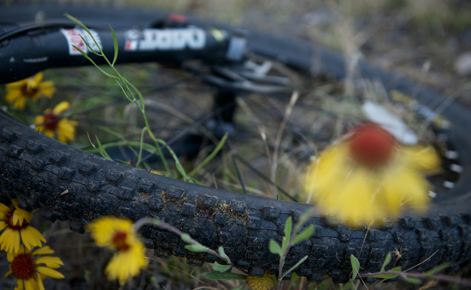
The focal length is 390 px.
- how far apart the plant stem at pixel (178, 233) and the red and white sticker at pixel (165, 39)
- The direct distance between the plant stem at pixel (178, 233) and the red and white sticker at pixel (165, 39) works out to 31.7 cm.
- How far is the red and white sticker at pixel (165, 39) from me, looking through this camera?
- From the look of it, the red and white sticker at pixel (165, 39) is 54.1 cm from the camera.
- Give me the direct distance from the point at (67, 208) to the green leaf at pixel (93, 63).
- The actual distance between the point at (67, 208) and the green leaf at pixel (93, 63) is close to 14.2 cm.
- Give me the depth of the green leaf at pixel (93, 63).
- From where the picture was taken, the green leaf at pixel (93, 63) is about 38.9 cm away.
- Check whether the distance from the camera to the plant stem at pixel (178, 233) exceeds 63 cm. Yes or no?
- no
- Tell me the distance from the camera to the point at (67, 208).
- The point at (67, 208) is at a depth of 35.8 cm.
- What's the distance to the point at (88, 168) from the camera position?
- The point at (88, 168) has a depth from the camera of 36.3 cm.
